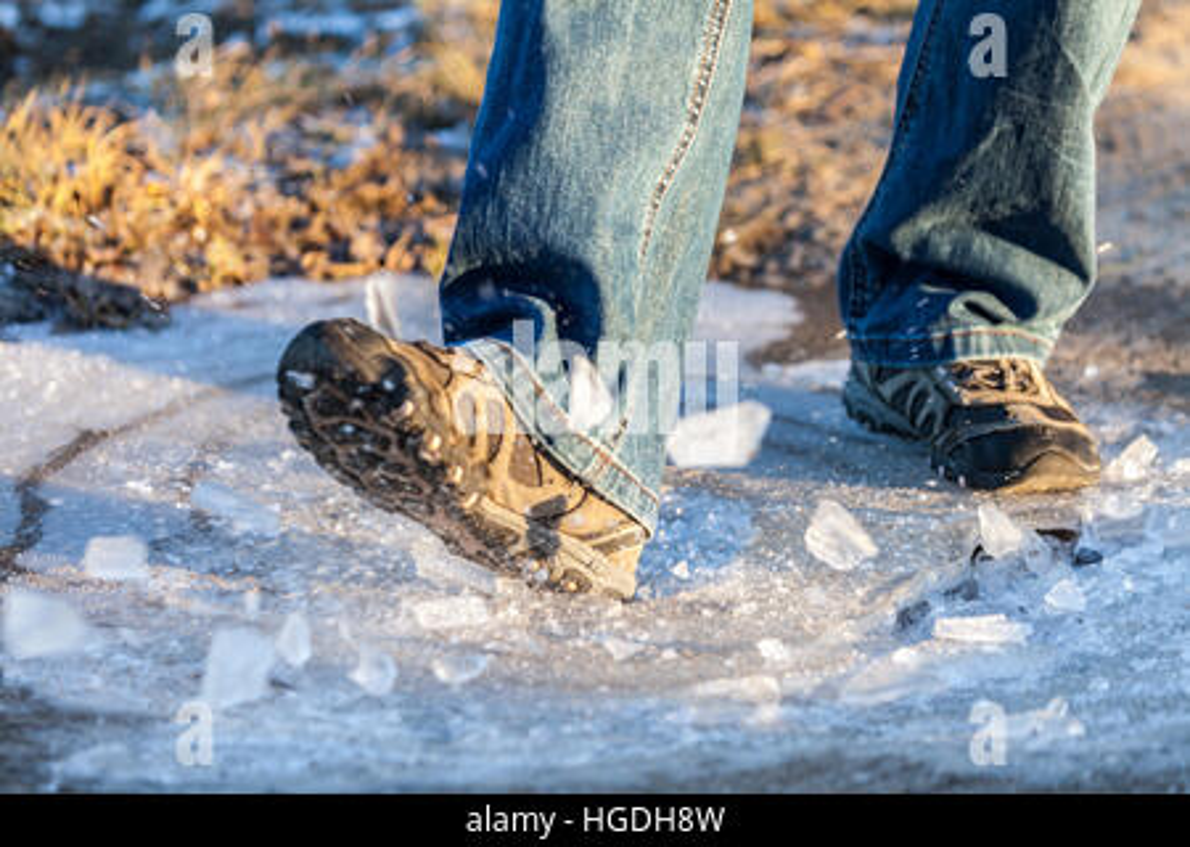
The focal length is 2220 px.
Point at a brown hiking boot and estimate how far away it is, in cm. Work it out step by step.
Pixel: (450, 456)
Edges: (289, 348), (633, 583)
Apparent size = sqrt((633 - 289)**2 + (583 - 348)**2) = 417 px
Physical size ~ 25.3 cm
Distance = focal length * physical size / apparent size = 2220 * 25.3 / 417 = 134.7 cm
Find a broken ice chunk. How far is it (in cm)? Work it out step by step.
Pixel: (720, 438)
Edges: (670, 453), (770, 416)
Apparent size = sqrt((770 - 670)**2 + (453 - 416)**2) = 107 px
Physical size ~ 8.5 cm
Distance = focal length * physical size / apparent size = 2220 * 8.5 / 107 = 176.4 cm
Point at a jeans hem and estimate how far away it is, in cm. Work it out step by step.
Pixel: (567, 435)
Edges: (472, 342), (654, 530)
Apparent size = sqrt((654 - 472)**2 + (530 - 342)**2) = 262 px
Physical size ~ 16.8 cm
Distance = focal length * physical size / apparent size = 2220 * 16.8 / 262 = 142.4 cm
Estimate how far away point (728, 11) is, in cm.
145.2
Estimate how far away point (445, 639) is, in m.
1.394
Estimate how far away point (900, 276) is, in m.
1.779
